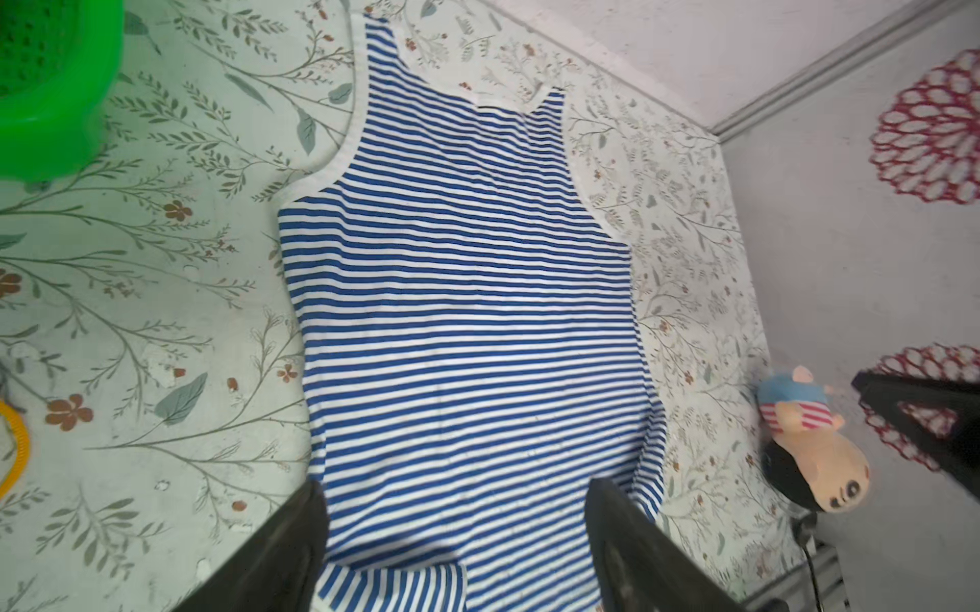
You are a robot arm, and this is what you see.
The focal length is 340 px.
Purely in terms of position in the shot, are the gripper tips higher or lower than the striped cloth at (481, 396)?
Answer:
The gripper tips are lower in the shot.
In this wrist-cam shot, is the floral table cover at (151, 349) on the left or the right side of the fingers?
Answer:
The floral table cover at (151, 349)? left.
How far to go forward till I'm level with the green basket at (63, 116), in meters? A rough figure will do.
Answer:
0.11 m along the approach axis.
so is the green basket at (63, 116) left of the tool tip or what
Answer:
Yes
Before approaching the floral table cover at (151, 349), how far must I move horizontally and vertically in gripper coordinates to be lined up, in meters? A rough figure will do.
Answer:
It's 0.19 m to the left and 0.03 m down.
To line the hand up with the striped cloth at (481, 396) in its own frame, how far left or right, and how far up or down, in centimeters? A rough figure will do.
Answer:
To line the gripper up with the striped cloth at (481, 396) in its own frame, it should move 2 cm to the right and 12 cm down.
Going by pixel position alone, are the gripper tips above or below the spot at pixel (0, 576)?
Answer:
In the image, the gripper tips are above the spot at pixel (0, 576).
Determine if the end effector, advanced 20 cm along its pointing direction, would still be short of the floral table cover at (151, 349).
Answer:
No
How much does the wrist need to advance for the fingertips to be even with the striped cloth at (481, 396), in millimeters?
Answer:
Approx. 177 mm.
